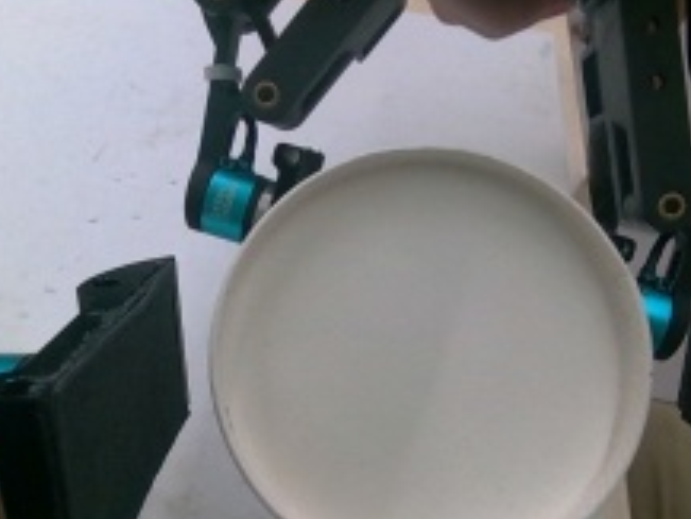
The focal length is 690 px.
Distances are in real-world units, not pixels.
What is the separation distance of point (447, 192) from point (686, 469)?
0.999 feet

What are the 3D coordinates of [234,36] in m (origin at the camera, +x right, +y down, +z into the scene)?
(-0.021, -0.043, 0.137)

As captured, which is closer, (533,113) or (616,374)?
(616,374)

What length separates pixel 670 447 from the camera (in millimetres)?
349

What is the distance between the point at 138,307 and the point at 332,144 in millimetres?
285

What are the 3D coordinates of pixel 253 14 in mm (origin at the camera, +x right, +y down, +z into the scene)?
(-18, -47, 135)

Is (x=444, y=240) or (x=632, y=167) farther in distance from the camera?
(x=632, y=167)

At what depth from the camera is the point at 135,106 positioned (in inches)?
15.01

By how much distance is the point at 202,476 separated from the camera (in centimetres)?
24.2

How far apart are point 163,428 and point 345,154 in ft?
0.911

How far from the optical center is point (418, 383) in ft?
0.352

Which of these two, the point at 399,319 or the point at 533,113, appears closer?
the point at 399,319

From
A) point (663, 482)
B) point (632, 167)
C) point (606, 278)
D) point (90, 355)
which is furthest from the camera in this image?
point (663, 482)

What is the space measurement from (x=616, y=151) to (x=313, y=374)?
0.078m

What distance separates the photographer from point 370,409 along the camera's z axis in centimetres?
10.7

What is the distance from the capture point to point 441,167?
10.9cm

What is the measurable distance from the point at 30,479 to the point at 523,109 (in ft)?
1.210

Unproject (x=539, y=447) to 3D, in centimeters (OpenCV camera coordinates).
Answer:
(3.0, 2.9, 10.5)

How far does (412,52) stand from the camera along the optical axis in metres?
0.432

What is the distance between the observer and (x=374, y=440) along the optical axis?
0.348ft

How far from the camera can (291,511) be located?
101 mm

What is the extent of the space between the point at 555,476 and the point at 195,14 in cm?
41.4

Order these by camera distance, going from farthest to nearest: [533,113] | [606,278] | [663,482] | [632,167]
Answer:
1. [533,113]
2. [663,482]
3. [632,167]
4. [606,278]
